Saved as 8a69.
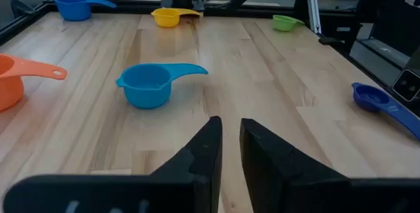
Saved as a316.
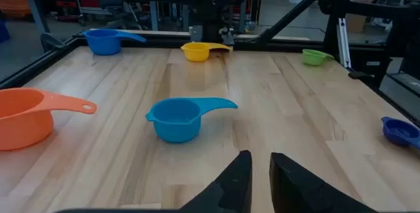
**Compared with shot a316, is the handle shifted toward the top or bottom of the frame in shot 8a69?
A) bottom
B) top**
B

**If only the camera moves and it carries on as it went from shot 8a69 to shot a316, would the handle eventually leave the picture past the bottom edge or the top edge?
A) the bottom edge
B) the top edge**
A

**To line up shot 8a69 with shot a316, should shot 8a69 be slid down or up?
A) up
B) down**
B

